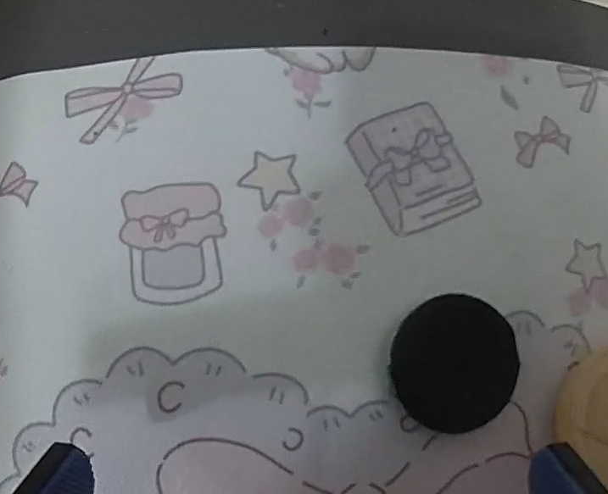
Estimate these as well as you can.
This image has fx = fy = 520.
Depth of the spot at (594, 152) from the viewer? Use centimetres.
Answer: 18.4
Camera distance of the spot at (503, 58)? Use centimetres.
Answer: 18.8
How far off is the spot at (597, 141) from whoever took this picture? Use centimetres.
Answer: 18.5
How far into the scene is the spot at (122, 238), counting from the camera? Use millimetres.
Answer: 153
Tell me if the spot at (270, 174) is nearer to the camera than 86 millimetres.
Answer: no
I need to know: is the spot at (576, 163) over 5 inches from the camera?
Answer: yes
